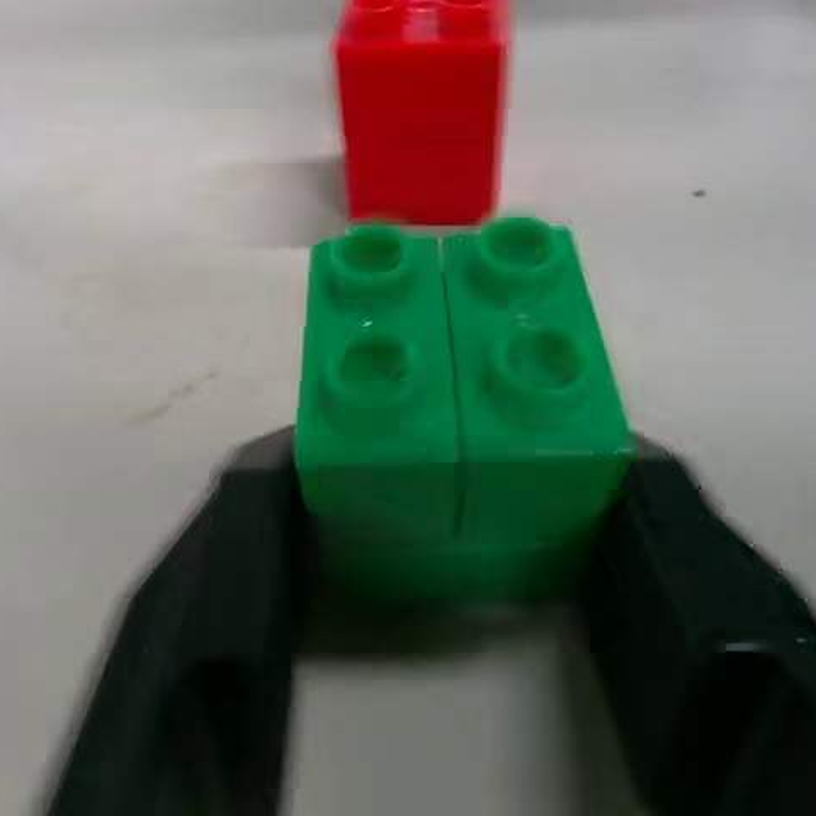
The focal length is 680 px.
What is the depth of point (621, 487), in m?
0.076
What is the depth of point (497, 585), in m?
0.084
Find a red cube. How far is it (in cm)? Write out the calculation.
Position in the image: (419, 63)
Edge pixels: (340, 112), (502, 112)
Size in pixels = 502 - 340 = 162 px
Real size ≈ 3.0 cm
Distance = focal length * real size / size in pixels = 680 * 3.0 / 162 = 12.6 cm
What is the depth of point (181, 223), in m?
0.142
